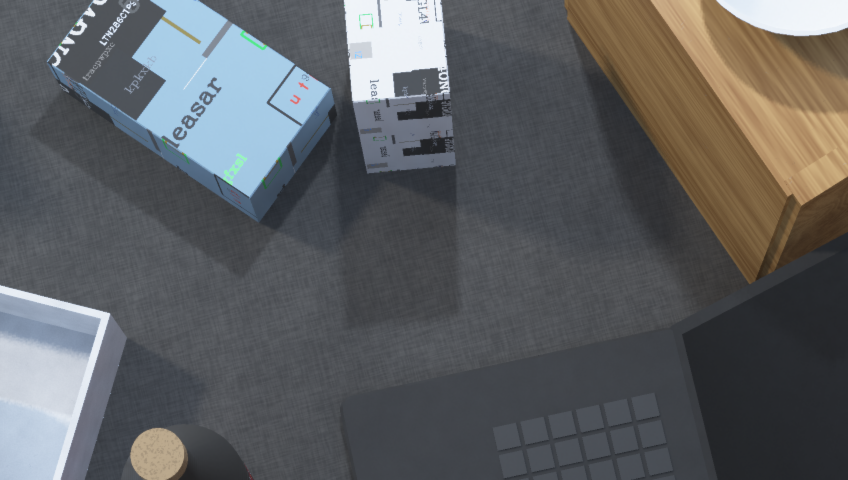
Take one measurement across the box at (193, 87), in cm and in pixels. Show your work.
Real size ≈ 17.9 cm
Edges: (84, 13), (303, 161)
Size in the image = √((303 - 84)² + (161 - 13)²) = 264 px
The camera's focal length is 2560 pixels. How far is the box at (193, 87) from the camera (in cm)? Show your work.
Depth = focal length × real size / size in the image = 2560 × 17.9 / 264 = 173.6 cm
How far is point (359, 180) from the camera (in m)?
1.78
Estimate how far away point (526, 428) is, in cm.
171.5
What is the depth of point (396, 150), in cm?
172.8
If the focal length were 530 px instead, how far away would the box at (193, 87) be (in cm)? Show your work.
Depth = focal length × real size / size in the image = 530 × 17.9 / 264 = 35.9 cm
